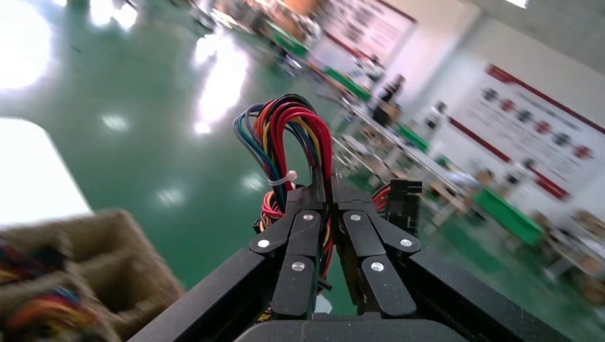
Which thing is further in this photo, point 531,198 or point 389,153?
point 531,198

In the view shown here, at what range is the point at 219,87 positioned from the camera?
3640mm

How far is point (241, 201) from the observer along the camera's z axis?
230.5 centimetres

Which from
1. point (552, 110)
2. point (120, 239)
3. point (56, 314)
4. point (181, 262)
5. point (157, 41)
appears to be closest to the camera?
point (56, 314)

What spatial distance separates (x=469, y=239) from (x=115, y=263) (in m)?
4.64

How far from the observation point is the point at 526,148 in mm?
5208

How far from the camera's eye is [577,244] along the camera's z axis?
466.0cm

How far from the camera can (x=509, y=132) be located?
5315 mm

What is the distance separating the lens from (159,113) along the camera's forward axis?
2.55 meters

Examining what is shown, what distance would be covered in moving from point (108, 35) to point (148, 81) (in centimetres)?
80.9

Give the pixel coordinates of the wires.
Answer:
(285,135)

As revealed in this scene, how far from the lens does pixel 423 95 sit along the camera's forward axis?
5891 millimetres

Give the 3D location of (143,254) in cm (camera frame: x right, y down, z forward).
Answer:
(-26.2, 13.1, 50.4)

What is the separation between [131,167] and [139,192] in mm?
216

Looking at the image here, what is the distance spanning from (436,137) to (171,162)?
5.02m

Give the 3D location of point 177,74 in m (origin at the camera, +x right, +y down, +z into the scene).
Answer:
(-1.354, -1.065, 3.294)

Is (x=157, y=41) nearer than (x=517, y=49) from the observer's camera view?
Yes

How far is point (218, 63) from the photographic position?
13.911ft
